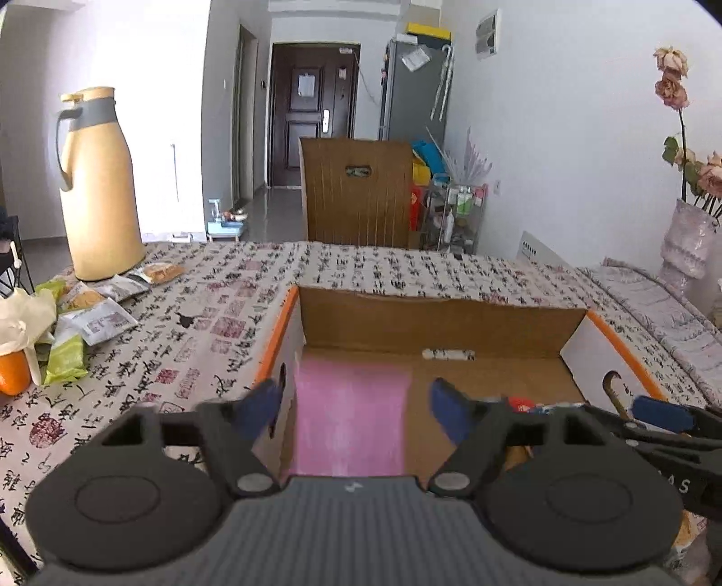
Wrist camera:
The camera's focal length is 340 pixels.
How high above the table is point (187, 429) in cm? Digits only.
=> 14
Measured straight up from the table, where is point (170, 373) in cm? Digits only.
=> 0
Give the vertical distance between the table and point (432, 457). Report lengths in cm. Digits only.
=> 0
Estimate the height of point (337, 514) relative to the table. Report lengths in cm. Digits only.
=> 16
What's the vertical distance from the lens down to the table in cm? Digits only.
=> 22
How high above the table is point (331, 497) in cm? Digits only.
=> 16
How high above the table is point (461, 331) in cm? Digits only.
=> 3
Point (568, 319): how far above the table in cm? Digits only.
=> 6
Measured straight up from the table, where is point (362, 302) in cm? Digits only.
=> 6
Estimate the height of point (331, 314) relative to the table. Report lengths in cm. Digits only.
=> 4
